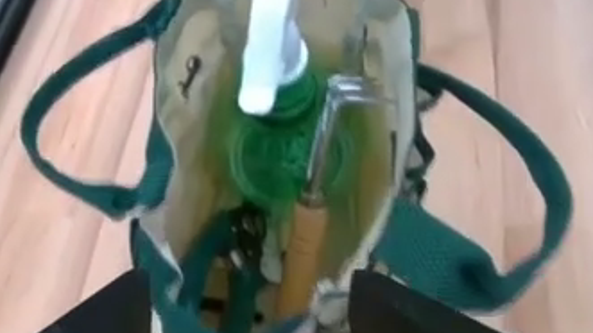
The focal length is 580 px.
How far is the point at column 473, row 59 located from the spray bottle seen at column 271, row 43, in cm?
Best guess: 26.2 centimetres.

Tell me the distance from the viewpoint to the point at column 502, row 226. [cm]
It's about 36.8 centimetres away.

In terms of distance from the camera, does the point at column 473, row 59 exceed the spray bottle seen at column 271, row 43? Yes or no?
Yes.

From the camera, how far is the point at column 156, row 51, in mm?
Approximately 260 millimetres.

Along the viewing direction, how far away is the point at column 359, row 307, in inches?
Somewhere near 4.0 inches.

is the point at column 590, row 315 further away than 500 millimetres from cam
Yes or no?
No.

